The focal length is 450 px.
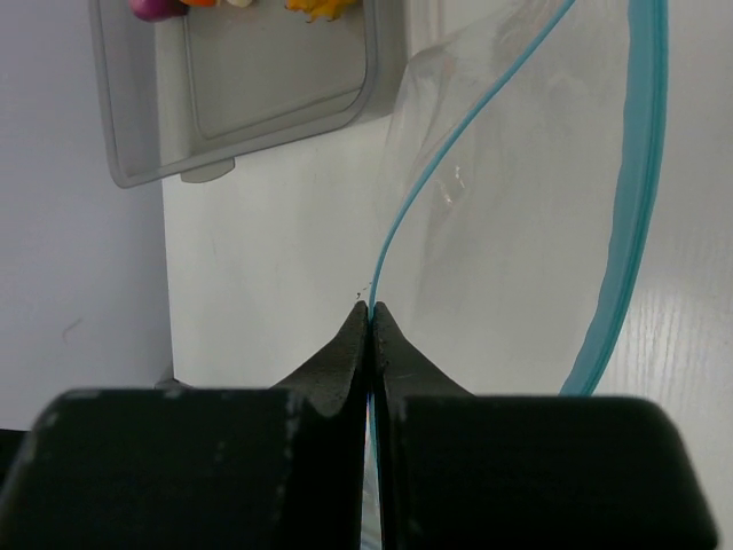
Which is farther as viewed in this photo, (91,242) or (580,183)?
(91,242)

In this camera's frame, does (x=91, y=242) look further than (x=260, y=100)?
Yes

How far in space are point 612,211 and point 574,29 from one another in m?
0.132

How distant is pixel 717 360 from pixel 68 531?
13.92 inches

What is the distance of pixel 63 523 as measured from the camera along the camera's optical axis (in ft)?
0.090

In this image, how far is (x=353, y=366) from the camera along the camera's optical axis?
0.311 ft

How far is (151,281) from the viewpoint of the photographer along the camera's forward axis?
2.272ft

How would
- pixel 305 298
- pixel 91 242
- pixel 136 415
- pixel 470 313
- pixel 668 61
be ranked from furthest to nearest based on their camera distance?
pixel 91 242
pixel 305 298
pixel 470 313
pixel 668 61
pixel 136 415

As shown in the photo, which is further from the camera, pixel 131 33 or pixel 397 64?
pixel 131 33

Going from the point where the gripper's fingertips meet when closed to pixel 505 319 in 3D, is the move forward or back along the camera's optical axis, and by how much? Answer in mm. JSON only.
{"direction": "forward", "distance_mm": 204}

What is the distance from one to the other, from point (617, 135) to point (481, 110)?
105mm

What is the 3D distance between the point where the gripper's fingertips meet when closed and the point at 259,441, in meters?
0.119

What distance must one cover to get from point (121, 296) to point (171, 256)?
97 millimetres

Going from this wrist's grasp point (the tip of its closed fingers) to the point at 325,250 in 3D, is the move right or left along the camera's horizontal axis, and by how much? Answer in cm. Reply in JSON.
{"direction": "left", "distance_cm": 4.4}

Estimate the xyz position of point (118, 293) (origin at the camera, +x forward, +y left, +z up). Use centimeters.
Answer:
(65.4, 37.5, -4.4)

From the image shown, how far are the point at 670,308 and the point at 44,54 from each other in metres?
0.736

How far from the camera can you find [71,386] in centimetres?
61.1

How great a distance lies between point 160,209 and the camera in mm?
694

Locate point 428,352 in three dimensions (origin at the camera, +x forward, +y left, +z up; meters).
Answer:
(0.403, -0.055, -0.080)

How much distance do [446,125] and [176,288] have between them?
477 millimetres

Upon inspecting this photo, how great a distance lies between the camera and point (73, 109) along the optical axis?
589 millimetres

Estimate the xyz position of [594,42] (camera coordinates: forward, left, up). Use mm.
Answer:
(304, -158, 154)

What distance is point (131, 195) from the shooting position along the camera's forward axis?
2.159 feet

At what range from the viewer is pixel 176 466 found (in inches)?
1.16

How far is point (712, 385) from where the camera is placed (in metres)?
0.280

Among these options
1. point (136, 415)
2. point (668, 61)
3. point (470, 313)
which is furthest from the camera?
point (470, 313)

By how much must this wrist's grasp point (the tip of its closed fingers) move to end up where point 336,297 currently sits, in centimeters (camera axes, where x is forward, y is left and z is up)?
(31.6, 3.3, -1.7)
